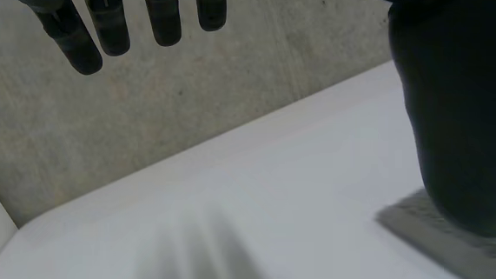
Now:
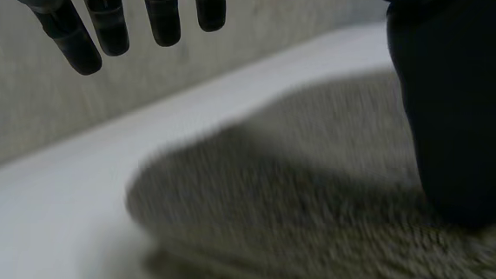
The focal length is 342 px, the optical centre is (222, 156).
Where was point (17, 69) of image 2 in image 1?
[240, 45]
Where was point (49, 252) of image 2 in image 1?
[359, 199]
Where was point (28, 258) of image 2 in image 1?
[339, 203]
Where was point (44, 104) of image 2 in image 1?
[258, 78]
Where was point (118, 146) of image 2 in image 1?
[347, 114]
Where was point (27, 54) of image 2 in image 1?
[248, 31]
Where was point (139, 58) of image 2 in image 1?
[342, 31]
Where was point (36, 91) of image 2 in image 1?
[253, 66]
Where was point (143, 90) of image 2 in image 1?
[343, 64]
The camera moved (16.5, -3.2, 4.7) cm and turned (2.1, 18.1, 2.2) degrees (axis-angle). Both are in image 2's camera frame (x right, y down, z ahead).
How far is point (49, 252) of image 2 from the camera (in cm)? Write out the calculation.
Same point in image 1: (359, 199)
Lens distortion: small
With the camera's turn undone = (359, 199) rotated by (-2.1, -18.1, -2.2) degrees = (246, 205)
Parallax in x = 246 − 49 = 197 px
Pixels from centre = 246 − 222 = 24 px
Depth = (focal length × move right − pixels from centre × move ahead) / parallax = (342 × 16.5 − 24 × 4.7) / 197 = (5643 − 112.8) / 197 = 5530.2 / 197 = 28.1 cm
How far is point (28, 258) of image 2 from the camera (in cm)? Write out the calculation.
Same point in image 1: (339, 203)
Lens distortion: small
With the camera's turn undone = (339, 203) rotated by (-2.1, -18.1, -2.2) degrees = (229, 211)
Parallax in x = 229 − 28 = 201 px
Pixels from centre = 229 − 222 = 7 px
Depth = (focal length × move right − pixels from centre × move ahead) / parallax = (342 × 16.5 − 7 × 4.7) / 201 = (5643 − 32.9) / 201 = 5610.1 / 201 = 27.9 cm
